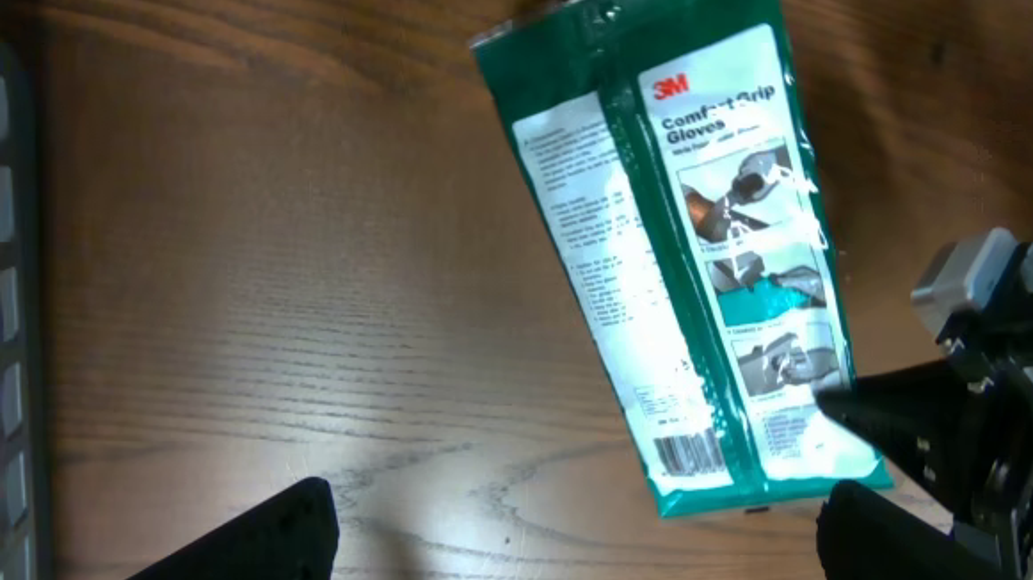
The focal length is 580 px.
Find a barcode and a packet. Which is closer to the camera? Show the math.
Barcode: pixel (688, 451), depth ≈ 33.5 cm
Packet: pixel (642, 82), depth ≈ 23.9 cm
Compare the depths: 23.9 < 33.5
Closer to the camera: packet
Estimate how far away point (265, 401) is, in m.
0.291
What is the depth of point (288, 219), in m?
0.278
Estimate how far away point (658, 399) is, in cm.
32.0
